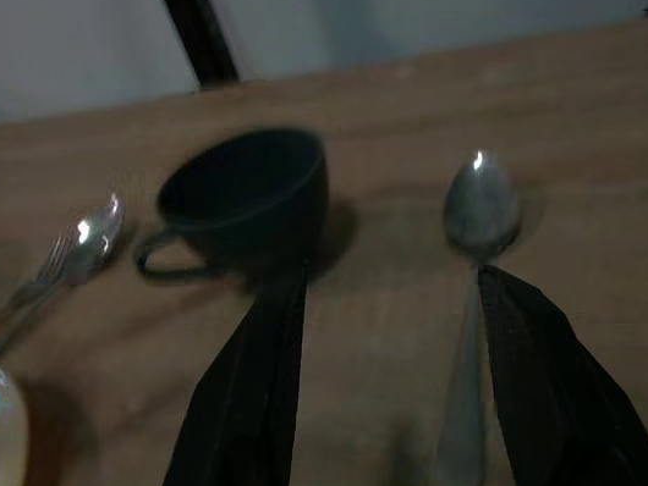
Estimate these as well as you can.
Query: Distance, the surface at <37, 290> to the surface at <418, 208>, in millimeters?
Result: approximately 251 mm
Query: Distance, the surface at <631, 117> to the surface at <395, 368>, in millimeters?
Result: approximately 216 mm
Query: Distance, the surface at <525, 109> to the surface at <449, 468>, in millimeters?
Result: approximately 251 mm
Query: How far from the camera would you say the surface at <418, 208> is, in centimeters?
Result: approximately 28.1 cm
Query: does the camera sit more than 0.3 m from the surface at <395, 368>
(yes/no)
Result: no
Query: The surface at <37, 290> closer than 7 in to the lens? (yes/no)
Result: no
